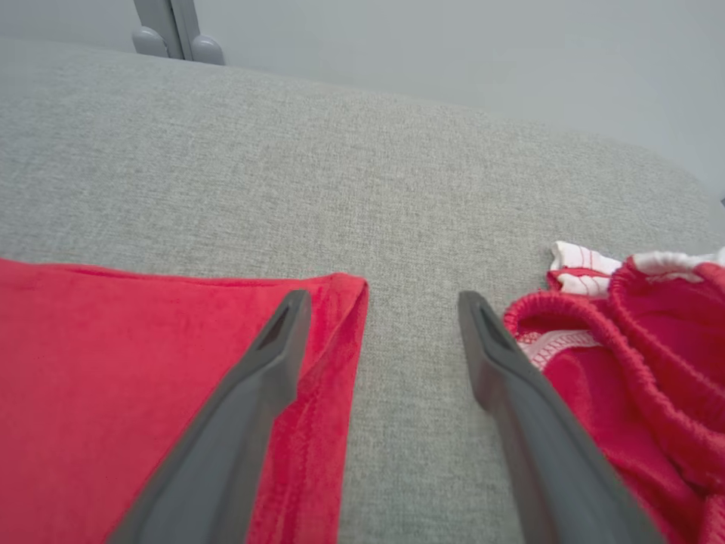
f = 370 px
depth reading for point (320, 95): 25cm
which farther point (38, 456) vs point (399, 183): point (399, 183)
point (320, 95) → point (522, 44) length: 37cm
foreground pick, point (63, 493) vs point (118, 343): point (63, 493)
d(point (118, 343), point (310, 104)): 18cm
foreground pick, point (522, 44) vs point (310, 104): point (310, 104)
